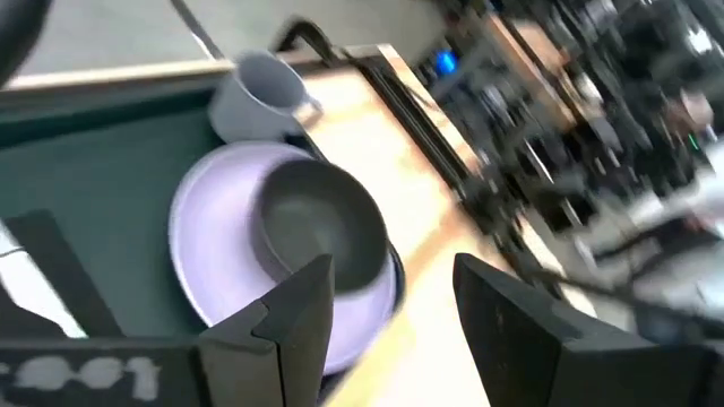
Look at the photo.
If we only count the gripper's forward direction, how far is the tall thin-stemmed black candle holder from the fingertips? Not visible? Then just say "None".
None
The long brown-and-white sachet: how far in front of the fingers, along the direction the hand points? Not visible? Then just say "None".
None
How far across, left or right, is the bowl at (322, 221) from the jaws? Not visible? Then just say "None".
Left 6 cm.
